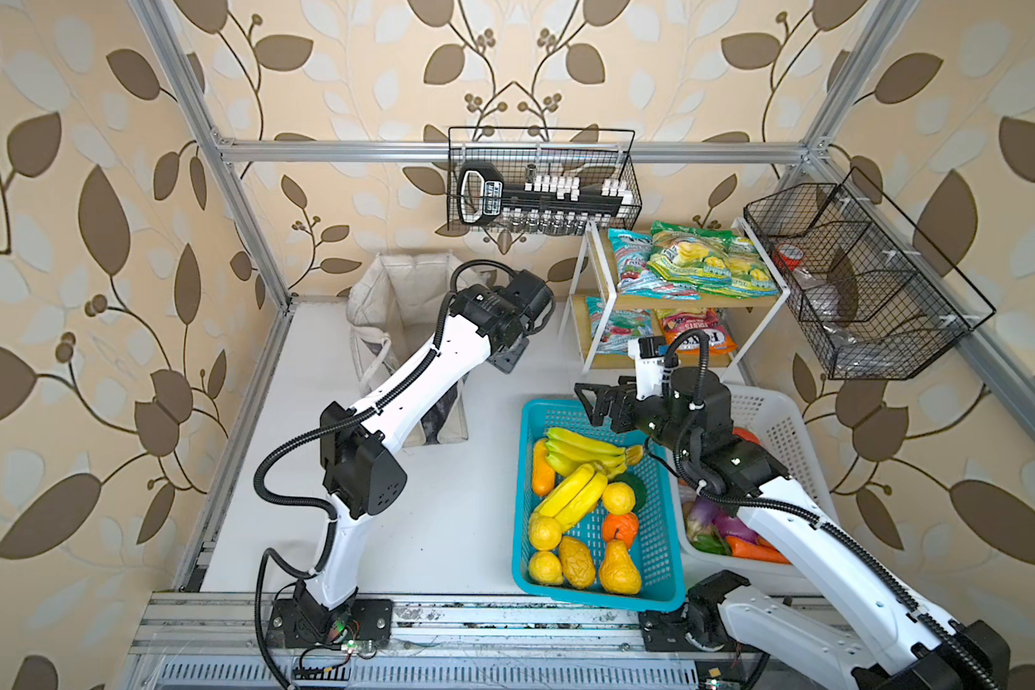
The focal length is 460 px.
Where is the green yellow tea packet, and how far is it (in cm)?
(681, 254), 75.6 cm
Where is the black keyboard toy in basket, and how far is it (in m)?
(546, 200), 0.845 m
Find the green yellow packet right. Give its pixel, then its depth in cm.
(750, 275), 76.2 cm
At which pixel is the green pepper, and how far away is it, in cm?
(712, 542), 77.5 cm
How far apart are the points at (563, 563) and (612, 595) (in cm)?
8.7
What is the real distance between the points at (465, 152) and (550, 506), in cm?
69.3
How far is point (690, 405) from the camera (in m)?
0.552
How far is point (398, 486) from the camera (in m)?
0.561
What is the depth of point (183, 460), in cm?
85.9
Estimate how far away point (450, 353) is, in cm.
55.0
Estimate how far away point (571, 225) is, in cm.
89.2
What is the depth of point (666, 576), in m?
0.736
